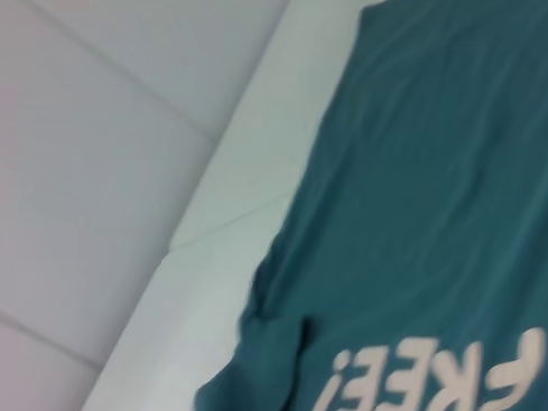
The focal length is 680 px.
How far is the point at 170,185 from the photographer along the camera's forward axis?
1.046m

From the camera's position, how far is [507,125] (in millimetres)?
444

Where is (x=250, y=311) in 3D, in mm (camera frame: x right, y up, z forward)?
(-20, -92, 586)

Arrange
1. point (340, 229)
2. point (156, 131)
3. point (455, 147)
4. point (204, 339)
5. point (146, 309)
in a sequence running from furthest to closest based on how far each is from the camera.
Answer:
point (156, 131)
point (146, 309)
point (204, 339)
point (340, 229)
point (455, 147)

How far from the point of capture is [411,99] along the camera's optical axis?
23.03 inches

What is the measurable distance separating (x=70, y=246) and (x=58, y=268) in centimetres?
3.2

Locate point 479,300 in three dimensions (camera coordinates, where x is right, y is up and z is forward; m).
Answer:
(0.114, -0.053, 0.373)

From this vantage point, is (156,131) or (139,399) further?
(156,131)

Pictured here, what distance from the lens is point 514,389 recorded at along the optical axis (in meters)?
0.318

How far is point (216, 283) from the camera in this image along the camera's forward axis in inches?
29.25

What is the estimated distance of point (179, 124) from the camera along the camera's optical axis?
1.067 metres

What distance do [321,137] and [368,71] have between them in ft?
0.276

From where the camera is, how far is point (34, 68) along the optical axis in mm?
962

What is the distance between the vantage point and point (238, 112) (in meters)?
1.084

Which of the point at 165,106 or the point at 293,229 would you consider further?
the point at 165,106

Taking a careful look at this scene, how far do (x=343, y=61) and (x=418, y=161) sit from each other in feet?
1.030

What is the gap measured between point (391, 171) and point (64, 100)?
1.955 feet

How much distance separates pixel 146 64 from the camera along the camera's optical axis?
1050 mm

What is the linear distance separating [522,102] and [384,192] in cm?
13.1

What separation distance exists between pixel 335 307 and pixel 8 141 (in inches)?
23.97

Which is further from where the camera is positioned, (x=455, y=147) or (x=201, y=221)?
(x=201, y=221)

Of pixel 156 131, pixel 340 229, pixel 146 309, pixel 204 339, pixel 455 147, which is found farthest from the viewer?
pixel 156 131

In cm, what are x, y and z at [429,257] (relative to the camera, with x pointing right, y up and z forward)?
(10.1, -3.4, 43.6)
